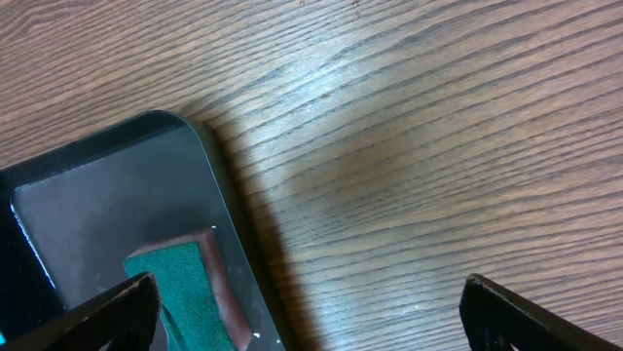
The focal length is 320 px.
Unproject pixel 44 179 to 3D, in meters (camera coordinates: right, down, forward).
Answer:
(-0.193, 0.004, 0.229)

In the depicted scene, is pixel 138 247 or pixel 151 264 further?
pixel 138 247

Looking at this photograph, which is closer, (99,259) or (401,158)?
(401,158)

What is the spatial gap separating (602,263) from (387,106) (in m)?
0.17

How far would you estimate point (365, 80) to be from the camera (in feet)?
0.64

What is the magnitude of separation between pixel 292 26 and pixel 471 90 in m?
0.12

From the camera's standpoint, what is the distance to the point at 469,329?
0.09 metres

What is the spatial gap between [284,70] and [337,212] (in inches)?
3.89

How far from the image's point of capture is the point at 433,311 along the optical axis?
8.77 inches

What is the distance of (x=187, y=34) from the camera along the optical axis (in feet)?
0.66

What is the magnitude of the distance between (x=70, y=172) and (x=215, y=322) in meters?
0.15

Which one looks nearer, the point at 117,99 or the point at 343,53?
the point at 343,53

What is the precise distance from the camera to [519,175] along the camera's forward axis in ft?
0.65

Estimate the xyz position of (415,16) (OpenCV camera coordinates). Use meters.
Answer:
(0.063, -0.094, 0.186)

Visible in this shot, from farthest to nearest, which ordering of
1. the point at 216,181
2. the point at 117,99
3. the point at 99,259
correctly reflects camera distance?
the point at 99,259 > the point at 117,99 > the point at 216,181

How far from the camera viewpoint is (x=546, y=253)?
207mm

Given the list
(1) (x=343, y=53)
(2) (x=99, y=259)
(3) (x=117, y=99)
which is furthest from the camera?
(2) (x=99, y=259)

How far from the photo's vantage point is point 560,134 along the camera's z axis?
0.628 ft

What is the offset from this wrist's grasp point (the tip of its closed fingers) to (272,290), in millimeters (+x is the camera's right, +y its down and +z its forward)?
(-26, 47, 129)

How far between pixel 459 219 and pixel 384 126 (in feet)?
0.26

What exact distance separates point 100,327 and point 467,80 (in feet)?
0.68

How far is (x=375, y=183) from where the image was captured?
20.9 cm

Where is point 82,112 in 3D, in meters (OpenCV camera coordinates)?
(-0.158, -0.043, 0.219)

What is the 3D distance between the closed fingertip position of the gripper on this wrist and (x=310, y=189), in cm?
12.2

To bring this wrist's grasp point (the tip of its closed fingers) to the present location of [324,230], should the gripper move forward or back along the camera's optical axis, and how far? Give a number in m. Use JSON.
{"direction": "forward", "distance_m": 0.124}

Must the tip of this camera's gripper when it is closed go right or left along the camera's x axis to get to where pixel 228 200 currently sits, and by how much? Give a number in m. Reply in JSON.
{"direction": "left", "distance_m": 0.047}

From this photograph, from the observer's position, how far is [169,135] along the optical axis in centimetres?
21.3
